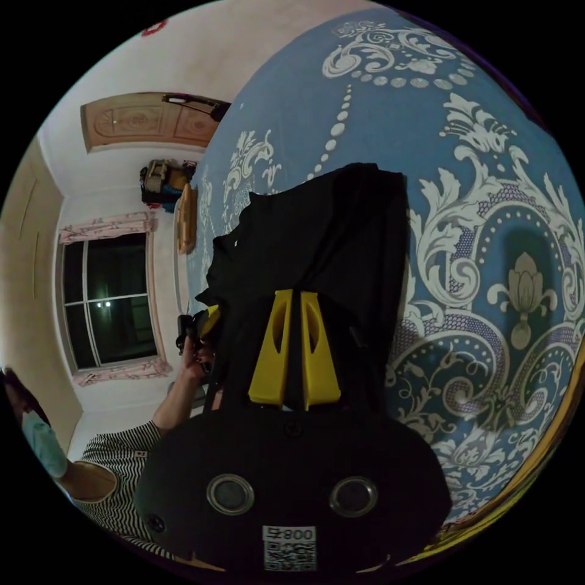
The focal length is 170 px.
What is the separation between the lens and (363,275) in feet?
0.43

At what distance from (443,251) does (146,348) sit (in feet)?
13.25

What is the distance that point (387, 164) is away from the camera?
105mm

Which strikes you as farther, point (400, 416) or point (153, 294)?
point (153, 294)

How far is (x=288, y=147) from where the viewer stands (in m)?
0.19

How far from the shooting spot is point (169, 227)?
2.51 meters

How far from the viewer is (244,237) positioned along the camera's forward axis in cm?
29.7

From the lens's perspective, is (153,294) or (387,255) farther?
(153,294)

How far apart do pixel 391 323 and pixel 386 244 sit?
0.201ft

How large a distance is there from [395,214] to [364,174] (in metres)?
0.04

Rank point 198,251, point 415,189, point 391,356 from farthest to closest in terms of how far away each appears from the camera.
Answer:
point 198,251, point 391,356, point 415,189

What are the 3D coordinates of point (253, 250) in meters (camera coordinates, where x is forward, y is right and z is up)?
(0.272, -0.069, 0.078)

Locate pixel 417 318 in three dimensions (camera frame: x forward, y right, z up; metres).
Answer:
(0.111, 0.095, -0.016)

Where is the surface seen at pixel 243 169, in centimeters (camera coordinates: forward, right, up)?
(30.7, -11.4, 28.4)

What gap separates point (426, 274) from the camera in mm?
102

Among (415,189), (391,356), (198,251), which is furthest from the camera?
(198,251)

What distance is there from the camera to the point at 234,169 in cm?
33.7

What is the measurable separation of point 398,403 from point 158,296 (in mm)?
3456

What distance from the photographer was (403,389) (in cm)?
12.0

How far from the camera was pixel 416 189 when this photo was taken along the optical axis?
0.307ft

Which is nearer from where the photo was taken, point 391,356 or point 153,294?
point 391,356

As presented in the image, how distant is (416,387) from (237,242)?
0.36m

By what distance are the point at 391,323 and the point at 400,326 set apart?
0.035 ft
